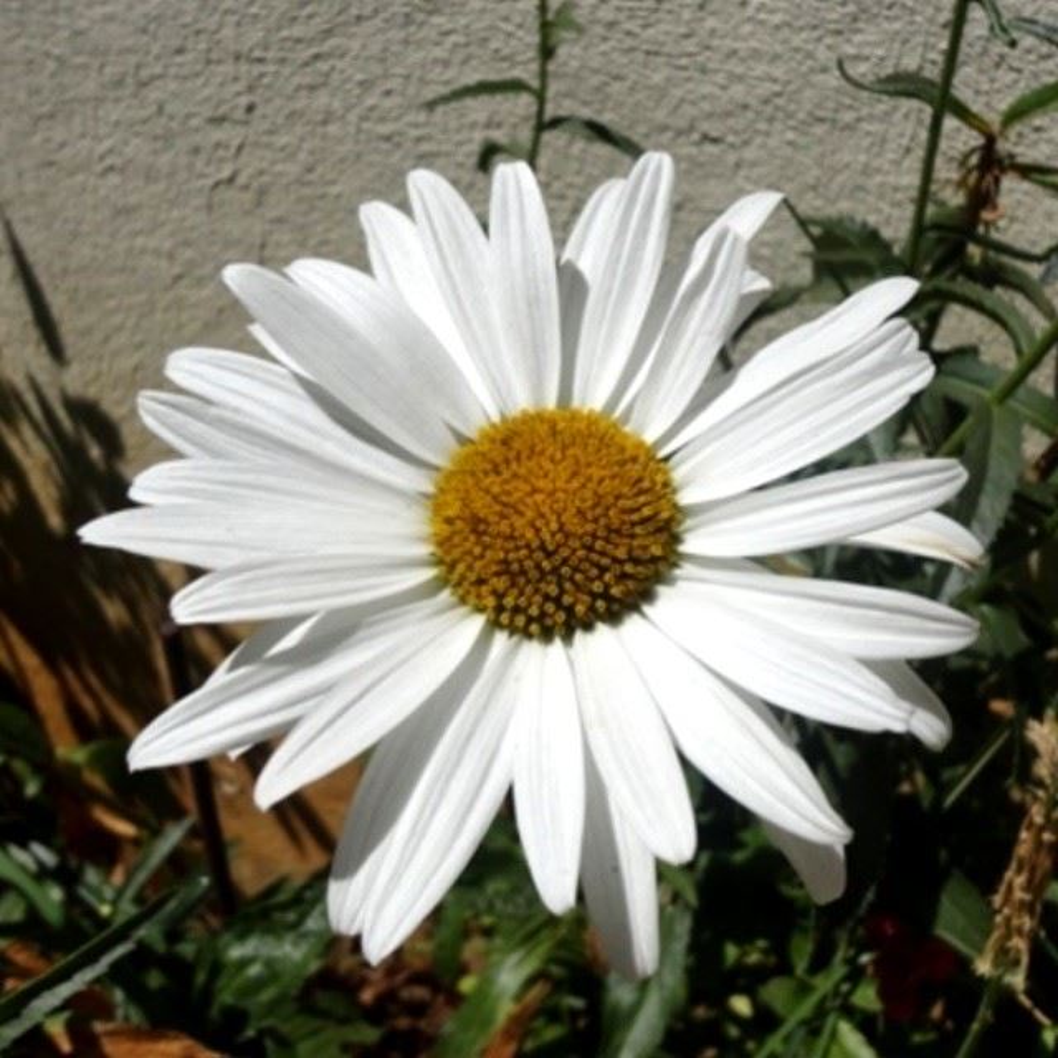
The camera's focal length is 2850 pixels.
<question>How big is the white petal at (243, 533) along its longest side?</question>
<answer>3.5 cm</answer>
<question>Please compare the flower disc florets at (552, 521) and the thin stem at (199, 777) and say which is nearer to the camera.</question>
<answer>the flower disc florets</answer>
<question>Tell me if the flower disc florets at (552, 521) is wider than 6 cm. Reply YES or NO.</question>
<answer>NO</answer>
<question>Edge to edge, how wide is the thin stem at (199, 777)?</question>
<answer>0.3 cm</answer>
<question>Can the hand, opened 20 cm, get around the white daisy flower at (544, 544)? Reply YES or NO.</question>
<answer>YES</answer>
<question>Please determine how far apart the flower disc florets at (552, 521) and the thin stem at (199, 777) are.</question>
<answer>14.1 cm</answer>
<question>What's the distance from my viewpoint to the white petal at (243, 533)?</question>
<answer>28.9 cm</answer>
